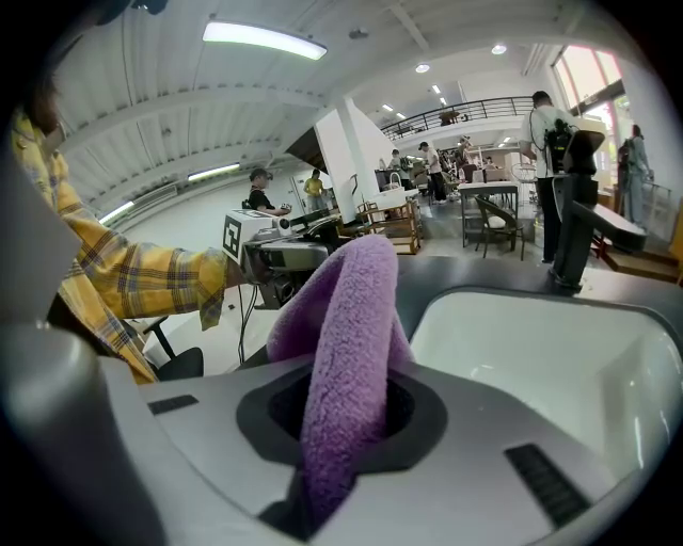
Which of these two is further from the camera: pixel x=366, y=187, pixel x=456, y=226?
It would be pixel x=366, y=187.
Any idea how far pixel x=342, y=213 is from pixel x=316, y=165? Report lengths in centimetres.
Somewhere around 230 cm.
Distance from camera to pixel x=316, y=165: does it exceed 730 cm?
no
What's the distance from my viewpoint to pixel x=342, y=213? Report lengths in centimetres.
Roughly 342 cm.
